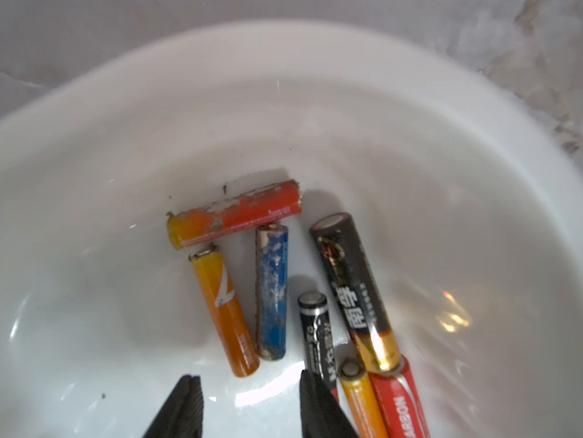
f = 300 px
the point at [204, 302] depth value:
10.5 centimeters
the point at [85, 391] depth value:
10.6 centimeters
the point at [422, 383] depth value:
12.3 centimeters
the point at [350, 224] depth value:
10.0 centimeters
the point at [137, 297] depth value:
10.2 centimeters
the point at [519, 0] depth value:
10.2 centimeters
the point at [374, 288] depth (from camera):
10.5 centimeters
